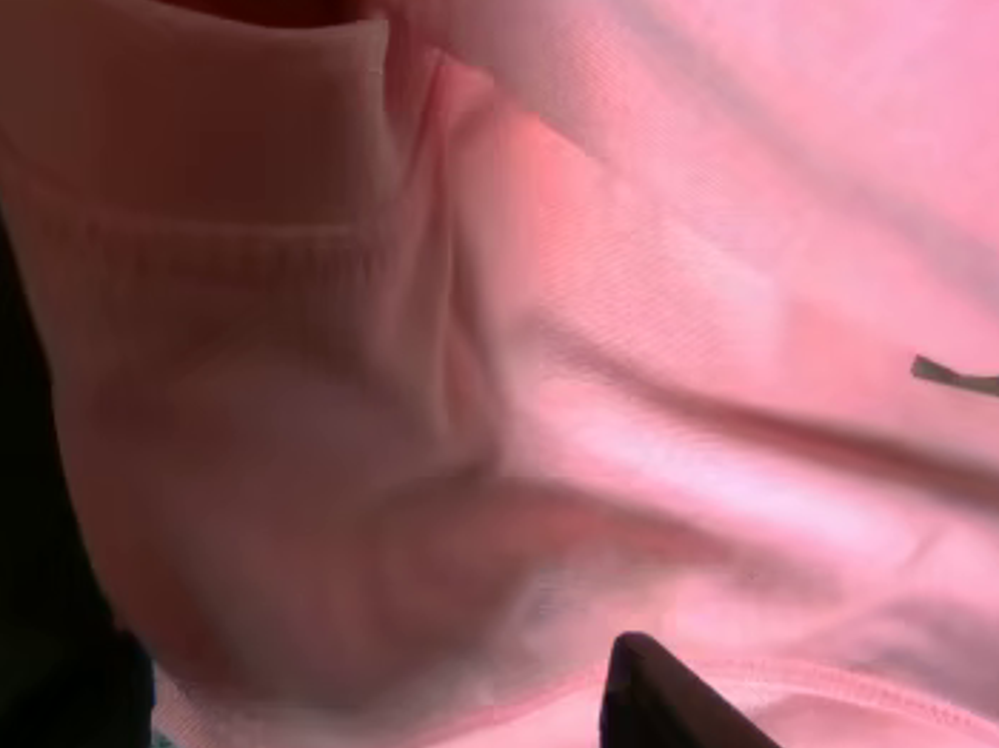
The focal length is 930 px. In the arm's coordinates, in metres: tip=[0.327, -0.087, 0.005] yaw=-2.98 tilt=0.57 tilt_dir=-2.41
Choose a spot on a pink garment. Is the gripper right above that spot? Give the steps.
Pink garment: at (309, 212)
Where the gripper would land: (313, 638)
Gap right in the image ≈ -0.002 m
Gap up in the image ≈ 0.048 m
Image right, in the arm's axes = (cos(yaw), sin(yaw)) = (cos(-2.98), sin(-2.98)) = (-0.987, -0.161)
Image up, in the arm's axes = (-sin(yaw), cos(yaw)) = (0.161, -0.987)
Move = gap right × image right + gap up × image up = -0.002 × (-0.987, -0.161) + 0.048 × (0.161, -0.987) = (0.010, -0.047) m
Goal = tip + move = (0.327, -0.087) + (0.010, -0.047) = (0.337, -0.134) m
Length of the move = √(0.010² + (-0.047)²) = 0.048 m
Lined up (within 0.02 m)? 0.048 ≥ 0.02, so no
